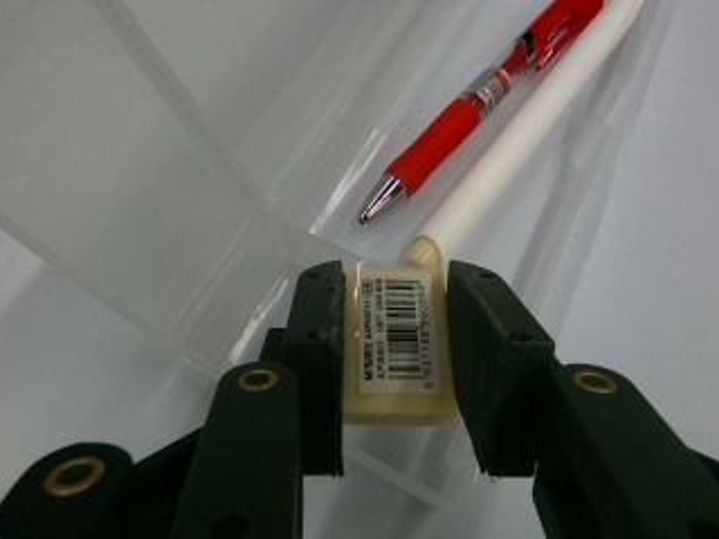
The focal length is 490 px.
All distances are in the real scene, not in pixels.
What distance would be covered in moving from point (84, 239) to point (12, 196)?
0.014 m

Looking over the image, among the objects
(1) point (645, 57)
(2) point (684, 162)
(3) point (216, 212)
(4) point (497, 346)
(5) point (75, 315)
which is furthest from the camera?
(1) point (645, 57)

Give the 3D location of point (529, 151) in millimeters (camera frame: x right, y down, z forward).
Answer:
(53, -37, 152)

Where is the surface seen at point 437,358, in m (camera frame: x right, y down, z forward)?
(0.014, 0.016, 0.086)

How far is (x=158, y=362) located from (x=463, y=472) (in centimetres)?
8.5

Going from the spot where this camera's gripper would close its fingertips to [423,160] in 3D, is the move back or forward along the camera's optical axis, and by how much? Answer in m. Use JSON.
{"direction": "forward", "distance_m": 0.034}

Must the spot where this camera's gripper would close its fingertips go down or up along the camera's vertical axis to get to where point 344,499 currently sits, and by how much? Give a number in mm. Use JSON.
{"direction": "down", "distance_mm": 48}

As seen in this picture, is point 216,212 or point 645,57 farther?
point 645,57

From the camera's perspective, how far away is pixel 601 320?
0.453 ft

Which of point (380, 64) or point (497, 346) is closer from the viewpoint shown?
point (497, 346)

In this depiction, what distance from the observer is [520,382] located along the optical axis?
7.2 centimetres

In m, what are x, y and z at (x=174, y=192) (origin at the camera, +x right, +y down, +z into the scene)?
(-0.041, -0.017, 0.107)

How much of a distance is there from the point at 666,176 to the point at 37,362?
199 mm

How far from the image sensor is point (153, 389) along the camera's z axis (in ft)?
0.423

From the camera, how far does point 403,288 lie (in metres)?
0.091

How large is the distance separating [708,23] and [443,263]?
0.524 feet

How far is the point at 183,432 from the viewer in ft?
0.408

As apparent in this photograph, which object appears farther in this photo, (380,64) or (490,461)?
(380,64)

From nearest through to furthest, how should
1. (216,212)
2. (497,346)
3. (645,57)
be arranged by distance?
(497,346)
(216,212)
(645,57)

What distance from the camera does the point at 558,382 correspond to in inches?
2.73

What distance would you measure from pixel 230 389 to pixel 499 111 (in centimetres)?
14.3

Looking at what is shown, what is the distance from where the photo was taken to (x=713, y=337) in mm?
136

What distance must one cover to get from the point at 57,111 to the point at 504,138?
119 millimetres

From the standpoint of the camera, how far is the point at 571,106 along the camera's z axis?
0.173 m

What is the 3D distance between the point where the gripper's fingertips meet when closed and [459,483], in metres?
0.048

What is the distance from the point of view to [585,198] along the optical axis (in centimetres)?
15.6

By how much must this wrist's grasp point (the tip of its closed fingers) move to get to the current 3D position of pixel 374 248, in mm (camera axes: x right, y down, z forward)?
(-4, -14, 34)
